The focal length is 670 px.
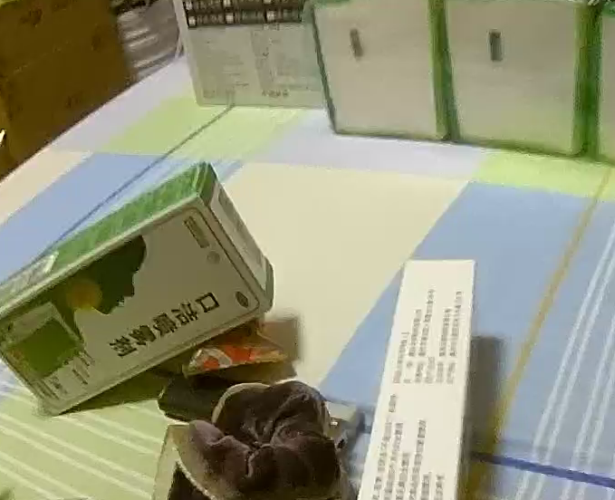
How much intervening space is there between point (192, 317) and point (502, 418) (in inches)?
4.81

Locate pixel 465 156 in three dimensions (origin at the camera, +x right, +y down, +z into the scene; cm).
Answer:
(9.1, -5.7, 39.1)

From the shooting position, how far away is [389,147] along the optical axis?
0.418m

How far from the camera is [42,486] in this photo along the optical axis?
24.5cm

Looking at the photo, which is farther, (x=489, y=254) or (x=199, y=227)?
(x=489, y=254)

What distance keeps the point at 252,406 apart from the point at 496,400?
3.55 inches

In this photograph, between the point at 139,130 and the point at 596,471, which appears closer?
the point at 596,471

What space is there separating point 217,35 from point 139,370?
30.2cm

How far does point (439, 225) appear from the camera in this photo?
33.7cm

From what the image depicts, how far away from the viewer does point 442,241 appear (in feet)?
1.065

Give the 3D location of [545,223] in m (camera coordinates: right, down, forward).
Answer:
(0.117, -0.015, 0.322)

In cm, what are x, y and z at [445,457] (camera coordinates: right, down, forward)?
(3.6, 5.5, 17.3)

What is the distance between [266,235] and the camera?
1.172ft

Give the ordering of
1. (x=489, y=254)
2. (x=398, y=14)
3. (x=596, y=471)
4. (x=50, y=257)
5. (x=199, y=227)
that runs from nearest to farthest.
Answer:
(x=596, y=471), (x=199, y=227), (x=50, y=257), (x=489, y=254), (x=398, y=14)

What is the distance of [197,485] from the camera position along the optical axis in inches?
7.26

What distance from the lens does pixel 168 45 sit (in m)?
1.494

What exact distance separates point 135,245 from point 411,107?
0.222 metres

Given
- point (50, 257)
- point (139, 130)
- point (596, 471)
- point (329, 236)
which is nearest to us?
point (596, 471)

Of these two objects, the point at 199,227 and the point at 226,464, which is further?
the point at 199,227

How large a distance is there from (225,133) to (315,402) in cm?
30.3

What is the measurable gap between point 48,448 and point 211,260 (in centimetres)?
10.8

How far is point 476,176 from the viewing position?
1.215 ft

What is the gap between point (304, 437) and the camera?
0.199 meters
